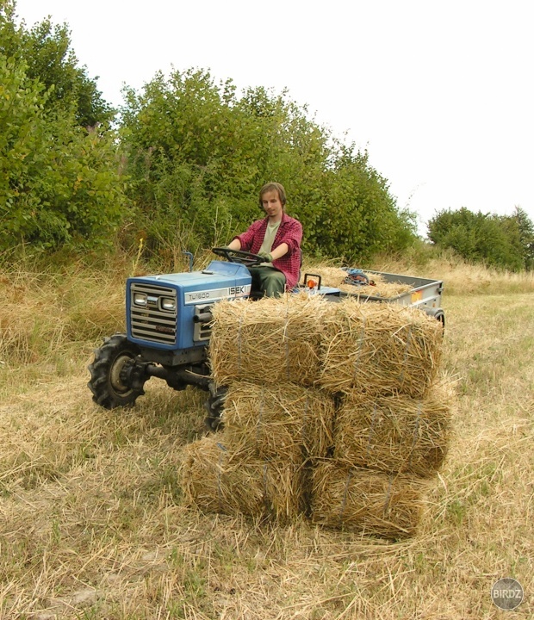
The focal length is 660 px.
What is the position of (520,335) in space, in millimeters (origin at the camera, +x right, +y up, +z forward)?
(3619, -363, 9469)

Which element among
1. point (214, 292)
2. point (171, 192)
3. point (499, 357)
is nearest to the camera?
point (214, 292)

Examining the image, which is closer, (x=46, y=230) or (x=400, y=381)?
(x=400, y=381)

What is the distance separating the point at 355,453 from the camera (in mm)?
3689

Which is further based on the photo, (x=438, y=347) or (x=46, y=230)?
(x=46, y=230)

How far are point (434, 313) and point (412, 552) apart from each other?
4.04 meters

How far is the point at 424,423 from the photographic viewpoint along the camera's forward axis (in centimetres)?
361

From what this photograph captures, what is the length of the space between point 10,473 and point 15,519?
2.08 ft

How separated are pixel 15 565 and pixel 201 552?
90 centimetres

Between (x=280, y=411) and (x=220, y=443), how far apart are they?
438 millimetres

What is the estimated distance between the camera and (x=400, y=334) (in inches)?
142

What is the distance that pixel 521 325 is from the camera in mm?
10516

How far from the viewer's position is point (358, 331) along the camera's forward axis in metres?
3.64

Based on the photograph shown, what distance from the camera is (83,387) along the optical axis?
19.9ft

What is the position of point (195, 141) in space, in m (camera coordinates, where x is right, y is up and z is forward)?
(-1.16, 2.71, 10.66)

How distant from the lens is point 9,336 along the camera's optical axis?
22.9 ft

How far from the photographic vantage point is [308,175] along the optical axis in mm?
13664

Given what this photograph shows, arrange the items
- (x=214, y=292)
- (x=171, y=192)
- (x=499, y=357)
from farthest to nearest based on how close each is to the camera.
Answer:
(x=171, y=192), (x=499, y=357), (x=214, y=292)

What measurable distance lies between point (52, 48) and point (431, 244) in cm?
1512

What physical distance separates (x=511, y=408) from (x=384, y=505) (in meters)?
2.50

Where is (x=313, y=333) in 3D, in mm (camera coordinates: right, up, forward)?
(265, -134, 3746)

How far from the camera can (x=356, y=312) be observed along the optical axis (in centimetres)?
373
